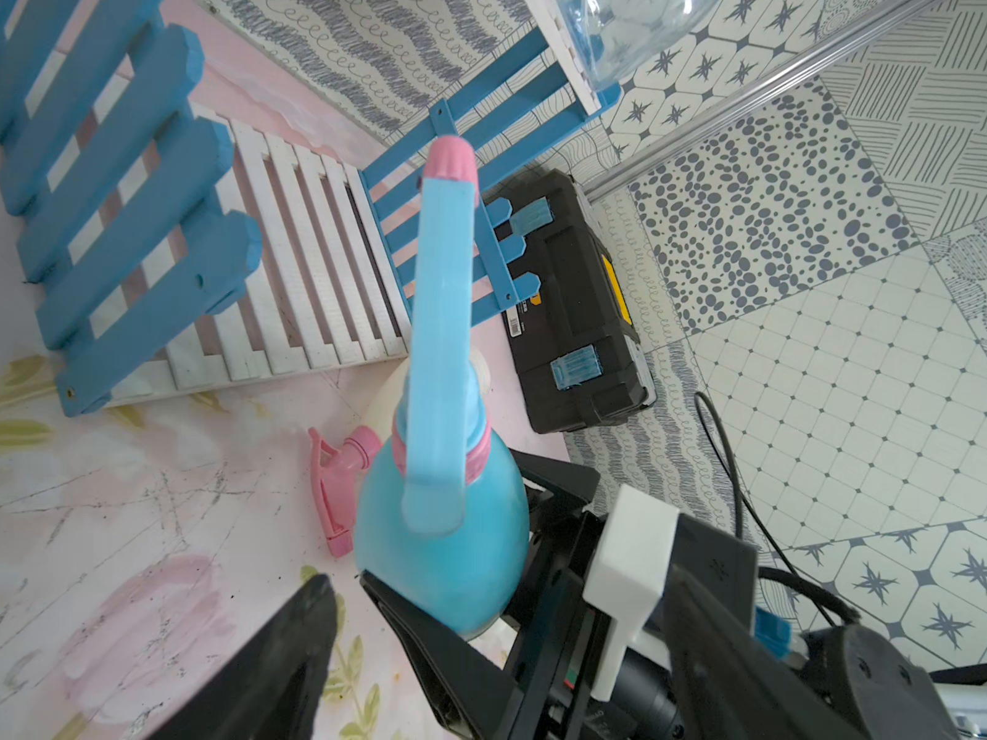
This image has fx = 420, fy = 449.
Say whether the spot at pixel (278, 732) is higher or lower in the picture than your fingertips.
lower
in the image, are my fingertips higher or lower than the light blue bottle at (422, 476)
lower
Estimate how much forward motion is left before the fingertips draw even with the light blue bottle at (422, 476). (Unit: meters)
0.008 meters
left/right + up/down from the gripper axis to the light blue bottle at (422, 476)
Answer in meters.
0.017 meters to the left / 0.026 meters up
